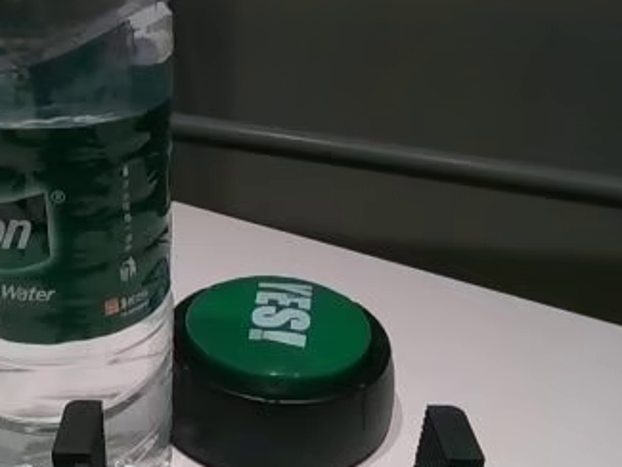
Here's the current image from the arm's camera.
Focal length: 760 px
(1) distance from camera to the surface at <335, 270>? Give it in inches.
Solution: Approximately 15.0 in.
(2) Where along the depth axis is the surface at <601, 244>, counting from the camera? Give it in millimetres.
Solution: Approximately 867 mm.
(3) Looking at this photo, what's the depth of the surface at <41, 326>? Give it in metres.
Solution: Approximately 0.176 m.
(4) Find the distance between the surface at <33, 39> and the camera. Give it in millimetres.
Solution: Approximately 150 mm.
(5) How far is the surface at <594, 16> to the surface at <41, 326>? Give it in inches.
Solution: Approximately 28.0 in.
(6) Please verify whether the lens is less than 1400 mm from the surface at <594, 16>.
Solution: Yes.
